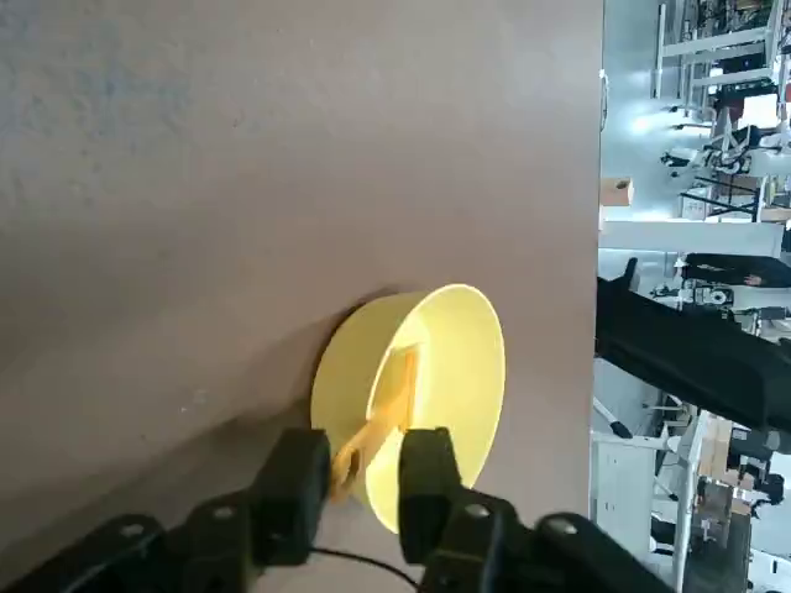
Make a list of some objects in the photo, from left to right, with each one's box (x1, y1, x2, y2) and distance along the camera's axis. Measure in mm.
- yellow cup: [311, 284, 505, 532], 264 mm
- cardboard box: [599, 178, 634, 206], 1987 mm
- cardboard box: [698, 416, 733, 482], 2116 mm
- cardboard box: [722, 469, 755, 490], 2103 mm
- cardboard box: [732, 499, 750, 516], 2206 mm

